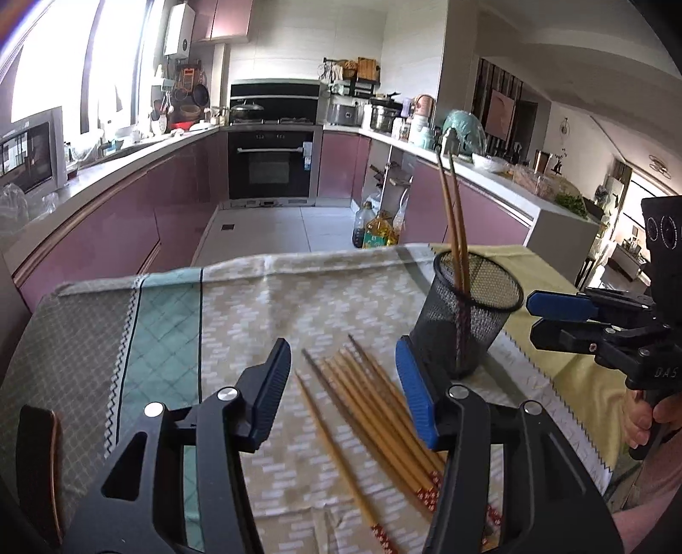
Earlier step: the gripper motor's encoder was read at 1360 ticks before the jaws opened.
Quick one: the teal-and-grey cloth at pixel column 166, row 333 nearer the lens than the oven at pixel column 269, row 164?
Yes

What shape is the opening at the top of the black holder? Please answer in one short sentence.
Its opening is round.

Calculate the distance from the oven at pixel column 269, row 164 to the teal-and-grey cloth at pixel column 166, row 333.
Approximately 222 cm

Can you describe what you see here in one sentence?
Wooden chopsticks lie on a cloth-covered table beside a black mesh holder, with gripper jaws in the foreground and a kitchen with pinkish-purple cabinets behind.

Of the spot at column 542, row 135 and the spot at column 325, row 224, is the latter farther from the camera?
No

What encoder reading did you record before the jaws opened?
1360 ticks

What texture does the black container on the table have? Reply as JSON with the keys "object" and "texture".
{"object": "black container", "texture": "mesh"}

